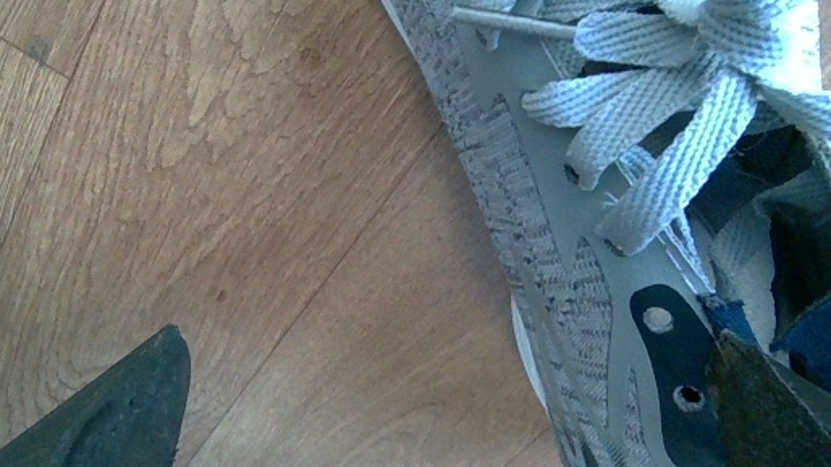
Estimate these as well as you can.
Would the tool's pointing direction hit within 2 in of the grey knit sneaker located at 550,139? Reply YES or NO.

YES

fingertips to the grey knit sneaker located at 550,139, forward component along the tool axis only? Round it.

2 cm

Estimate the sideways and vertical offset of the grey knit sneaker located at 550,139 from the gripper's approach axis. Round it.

right: 2 cm, up: 3 cm

